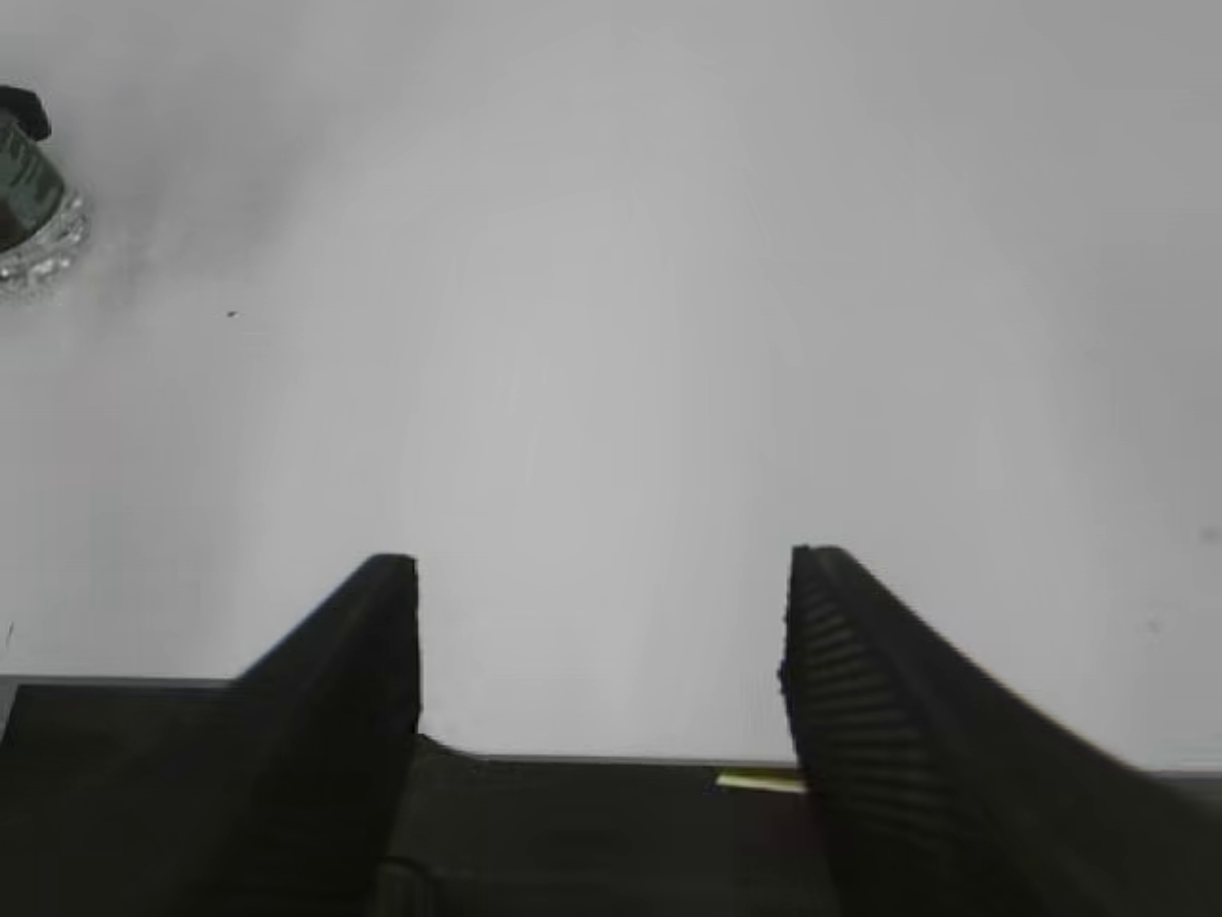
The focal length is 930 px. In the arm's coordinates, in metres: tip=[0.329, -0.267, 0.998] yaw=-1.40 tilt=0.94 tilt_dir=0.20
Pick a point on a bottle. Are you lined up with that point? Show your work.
Bottle: at (44, 214)
Where the gripper would land if lowered vertically: (622, 825)
Error right in the picture ≈ -0.235 m
Error up in the picture ≈ 0.236 m
Picture right, in the arm's axes = (cos(yaw), sin(yaw)) = (cos(-1.40), sin(-1.40)) = (0.170, -0.985)
Picture up, in the arm's axes = (-sin(yaw), cos(yaw)) = (0.985, 0.170)
Move = error right * picture right + error up * picture up = -0.235 * (0.170, -0.985) + 0.236 * (0.985, 0.170) = (0.193, 0.272) m
Goal = tip + move = (0.329, -0.267) + (0.193, 0.272) = (0.522, 0.005) m
Distance to move = sqrt(0.193^2 + 0.272^2) = 0.334 m
Lined up (within 0.02 m)? 0.334 >= 0.02, so no
